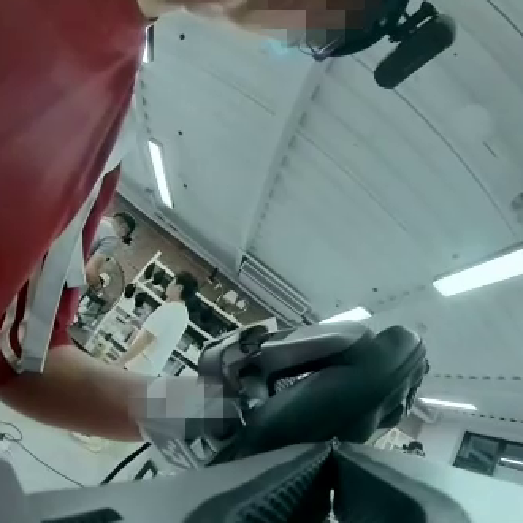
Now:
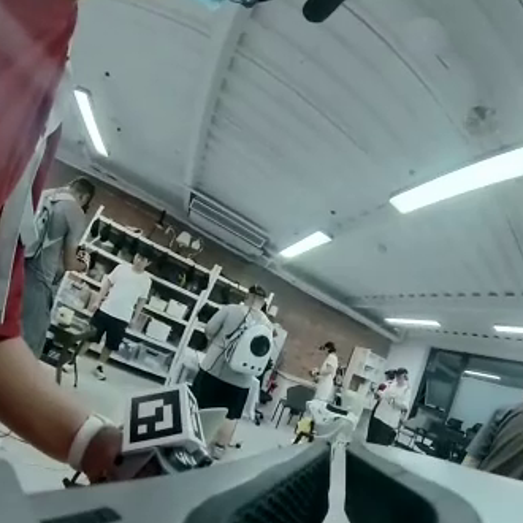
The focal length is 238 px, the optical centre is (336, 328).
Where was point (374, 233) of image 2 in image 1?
[414, 313]
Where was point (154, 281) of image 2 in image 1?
[193, 329]
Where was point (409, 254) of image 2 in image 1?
[448, 335]
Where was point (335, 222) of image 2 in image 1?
[376, 299]
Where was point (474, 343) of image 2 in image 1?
[512, 428]
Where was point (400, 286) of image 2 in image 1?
[436, 366]
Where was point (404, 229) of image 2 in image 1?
[446, 310]
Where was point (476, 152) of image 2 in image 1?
[520, 238]
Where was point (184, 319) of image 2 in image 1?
hidden
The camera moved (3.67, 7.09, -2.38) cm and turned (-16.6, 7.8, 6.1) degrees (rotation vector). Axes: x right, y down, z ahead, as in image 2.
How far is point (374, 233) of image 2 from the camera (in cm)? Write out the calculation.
Match in image 1: (414, 313)
Lens distortion: small
Corrected for the turn = (414, 313) rotated by (16.6, -7.8, -6.1) degrees = (377, 235)
Disparity in x = 377 − 374 = 3 px, too small to triangulate
Depth ≈ 277.9 cm
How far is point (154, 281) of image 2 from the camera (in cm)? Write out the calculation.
Match in image 1: (193, 329)
Lens distortion: too large to triangulate
Depth ≈ 306.2 cm
